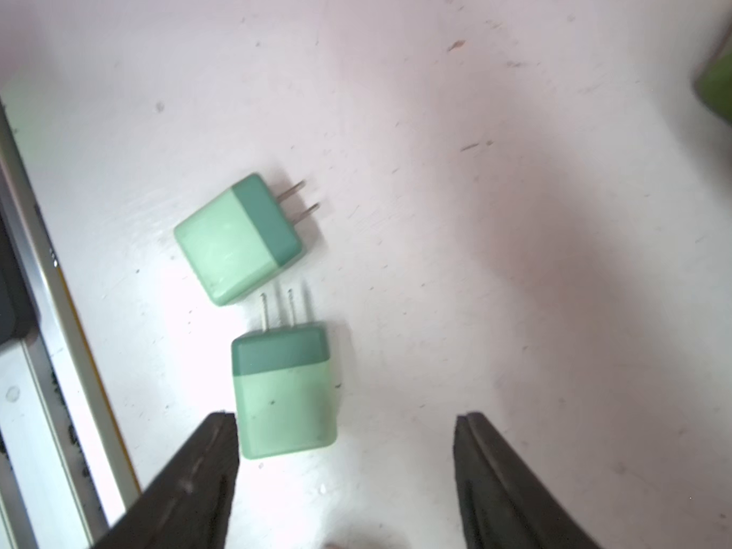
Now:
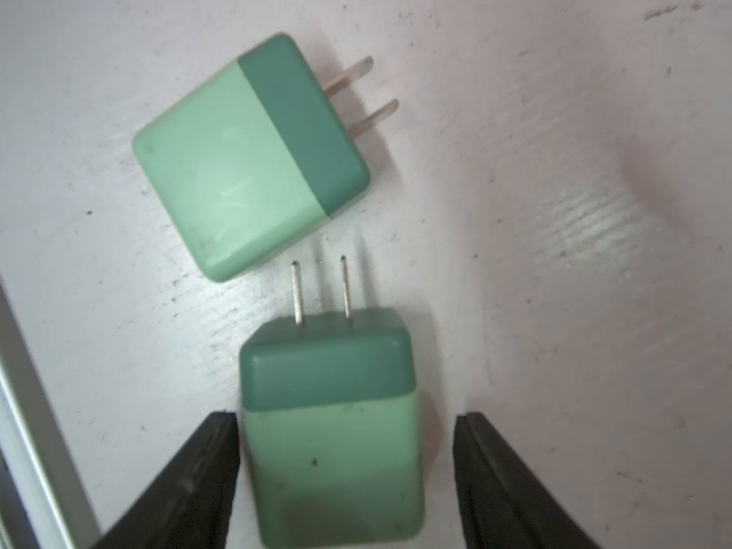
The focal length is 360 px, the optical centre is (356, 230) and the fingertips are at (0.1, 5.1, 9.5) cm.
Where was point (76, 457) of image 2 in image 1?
[123, 428]
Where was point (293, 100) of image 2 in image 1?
[260, 208]
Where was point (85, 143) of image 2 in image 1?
[136, 229]
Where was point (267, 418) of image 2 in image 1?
[246, 378]
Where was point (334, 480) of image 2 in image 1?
[283, 412]
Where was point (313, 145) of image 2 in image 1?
[271, 231]
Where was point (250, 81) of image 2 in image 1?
[238, 198]
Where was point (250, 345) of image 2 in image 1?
[237, 340]
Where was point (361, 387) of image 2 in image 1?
[298, 359]
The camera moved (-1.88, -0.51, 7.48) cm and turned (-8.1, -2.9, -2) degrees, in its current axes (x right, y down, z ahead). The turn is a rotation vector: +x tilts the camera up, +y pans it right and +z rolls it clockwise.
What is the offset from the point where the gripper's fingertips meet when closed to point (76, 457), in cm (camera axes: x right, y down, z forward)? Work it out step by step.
Match in image 1: (123, 428)
Lens distortion: small
With the camera's turn undone = (123, 428) rotated by (8.1, 2.9, 2) degrees = (156, 354)
Parallax in y = 354 - 457 = -103 px
Pixels from centre = 354 - 230 = 124 px
Depth = (focal length * move down - pixels from centre * move ahead) / parallax = (360 * (-0.51) - 124 * 7.48) / (-103) = (-183.6 - 927.52) / (-103) = -1111.12 / (-103) = 10.8 cm
Right of the camera ~ -8.4 cm
Down from the camera ~ 6.4 cm
From the fingertips = (right, down, depth) - fingertips = (-8.4, 6.4, 10.8) - (0.1, 5.1, 9.5) = (-8.5, 1.3, 1.3) cm
Would the fingertips close on that exact spot? no
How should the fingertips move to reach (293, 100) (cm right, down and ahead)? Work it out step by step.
Match in image 1: (260, 208)
Lens distortion: small, but non-square pixels can throw off triangulation
Depth by eye ~ 8.1 cm
Right of the camera ~ -1.4 cm
Down from the camera ~ -2.7 cm
From the fingertips = (right, down, depth) - fingertips = (-1.4, -2.7, 8.1) - (0.1, 5.1, 9.5) = (-1.5, -7.8, -1.4) cm
Would the fingertips close on that exact spot? no
